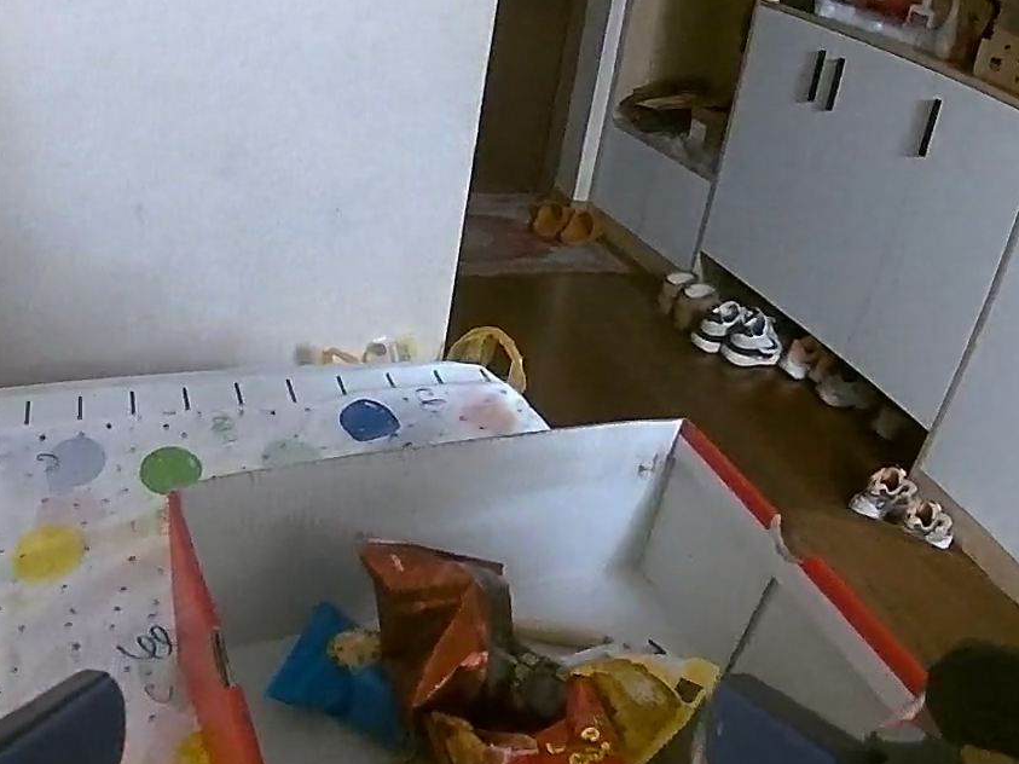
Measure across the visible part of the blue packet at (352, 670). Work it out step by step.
Real size: about 4.3 cm
Opposite edges: (334, 717), (369, 631)
Size in pixels = sqrt((369 - 334)^2 + (717 - 631)^2) = 93 px
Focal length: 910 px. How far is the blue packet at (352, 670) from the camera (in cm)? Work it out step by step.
Distance from the camera = focal length * real size / size in pixels = 910 * 4.3 / 93 = 42.1 cm
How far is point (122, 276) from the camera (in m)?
1.20
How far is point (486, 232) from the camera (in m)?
2.81
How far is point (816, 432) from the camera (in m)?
2.12
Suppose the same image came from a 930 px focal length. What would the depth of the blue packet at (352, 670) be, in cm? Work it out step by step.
Distance from the camera = focal length * real size / size in pixels = 930 * 4.3 / 93 = 43.0 cm
